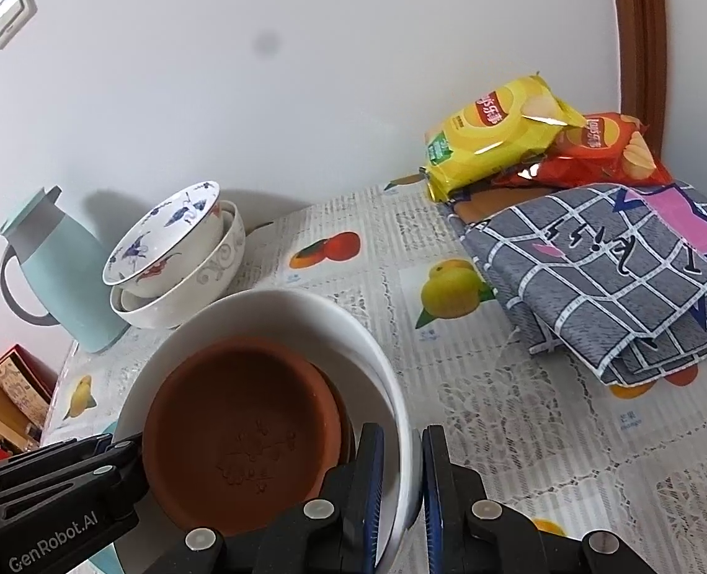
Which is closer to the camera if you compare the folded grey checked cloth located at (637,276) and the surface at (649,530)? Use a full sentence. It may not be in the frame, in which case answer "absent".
Out of the folded grey checked cloth located at (637,276) and the surface at (649,530), closest to the camera is the surface at (649,530).
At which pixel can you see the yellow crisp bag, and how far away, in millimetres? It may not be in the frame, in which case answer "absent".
(494,133), 351 mm
